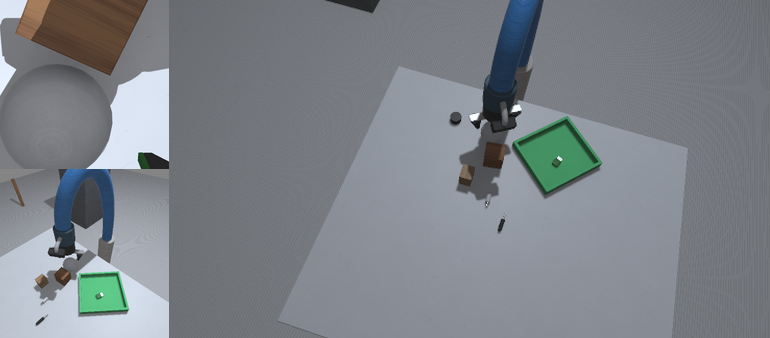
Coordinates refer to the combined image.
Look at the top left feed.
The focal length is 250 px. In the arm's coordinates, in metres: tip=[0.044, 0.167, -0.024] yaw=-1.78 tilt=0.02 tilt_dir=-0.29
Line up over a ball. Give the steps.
Ball: pixel (55, 119)
Going straight down, the gripper lands at: (56, 153)
Error right in the picture ≈ 0.000 m
Error up in the picture ≈ 0.016 m
Picture right, in the arm's axes = (cos(yaw), sin(yaw)) = (cos(-1.78), sin(-1.78)) = (-0.208, -0.978)
Picture up, in the arm's axes = (-sin(yaw), cos(yaw)) = (0.978, -0.208)
Move = error right × picture right + error up × picture up = 0.000 × (-0.208, -0.978) + 0.016 × (0.978, -0.208) = (0.016, -0.003) m
Goal = tip + move = (0.044, 0.167) + (0.016, -0.003) = (0.060, 0.164) m
Distance to move = √(0.016² + (-0.003)²) = 0.016 m
Lined up to begin with (within 0.02 m)? 0.016 < 0.02, so yes
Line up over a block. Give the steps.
Block: pixel (82, 28)
Going straight down, the gripper lands at: (56, 153)
Error right in the picture ≈ 0.013 m
Error up in the picture ≈ 0.058 m
Picture right, in the arm's axes = (cos(yaw), sin(yaw)) = (cos(-1.78), sin(-1.78)) = (-0.208, -0.978)
Picture up, in the arm's axes = (-sin(yaw), cos(yaw)) = (0.978, -0.208)
Move = error right × picture right + error up × picture up = 0.013 × (-0.208, -0.978) + 0.058 × (0.978, -0.208) = (0.054, -0.025) m
Goal = tip + move = (0.044, 0.167) + (0.054, -0.025) = (0.098, 0.142) m
Distance to move = √(0.054² + (-0.025)²) = 0.060 m
Lined up to begin with (within 0.02 m)? 0.060 ≥ 0.02, so no
